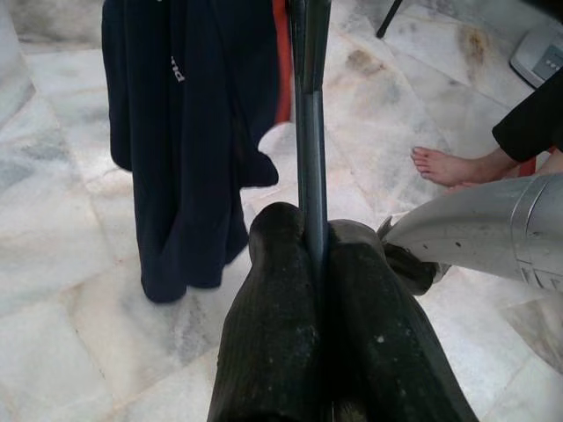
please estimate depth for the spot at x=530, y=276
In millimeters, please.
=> 306 millimetres
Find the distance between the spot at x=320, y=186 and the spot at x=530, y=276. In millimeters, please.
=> 309 millimetres
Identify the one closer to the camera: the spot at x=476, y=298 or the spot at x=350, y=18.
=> the spot at x=476, y=298
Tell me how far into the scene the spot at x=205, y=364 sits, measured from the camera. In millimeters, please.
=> 706 millimetres
